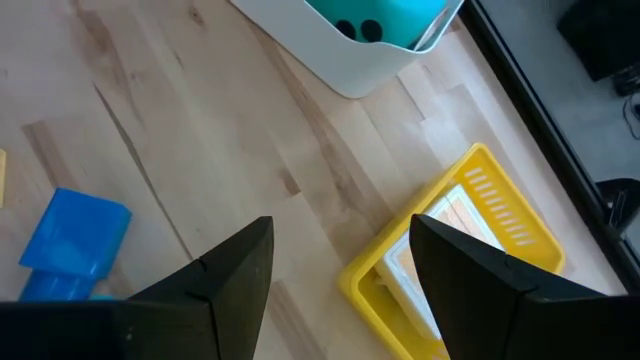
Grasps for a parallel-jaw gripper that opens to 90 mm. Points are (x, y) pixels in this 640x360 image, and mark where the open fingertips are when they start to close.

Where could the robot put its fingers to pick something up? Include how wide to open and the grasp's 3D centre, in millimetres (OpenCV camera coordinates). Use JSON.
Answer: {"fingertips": [[24, 235], [137, 260]], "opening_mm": 55, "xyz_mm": [-127, 38, 175]}

